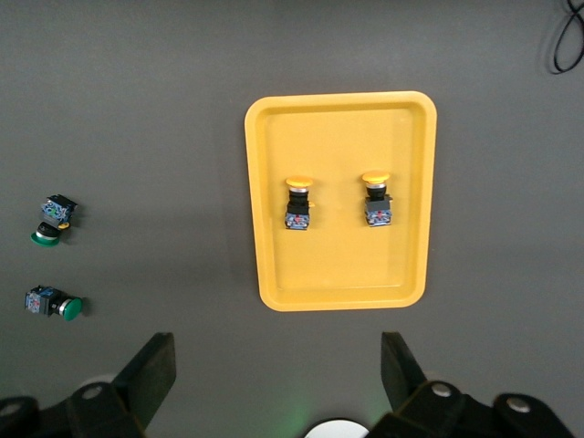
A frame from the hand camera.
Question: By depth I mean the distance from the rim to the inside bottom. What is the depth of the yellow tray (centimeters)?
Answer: 2.9 cm

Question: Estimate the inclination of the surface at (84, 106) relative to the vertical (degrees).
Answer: 90 deg

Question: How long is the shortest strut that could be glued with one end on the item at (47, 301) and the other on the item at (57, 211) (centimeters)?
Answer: 8.7 cm

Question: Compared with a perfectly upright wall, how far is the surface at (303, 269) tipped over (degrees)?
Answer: 89 deg

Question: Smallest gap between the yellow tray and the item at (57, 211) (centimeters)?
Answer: 28.1 cm

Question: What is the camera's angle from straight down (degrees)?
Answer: 18 deg

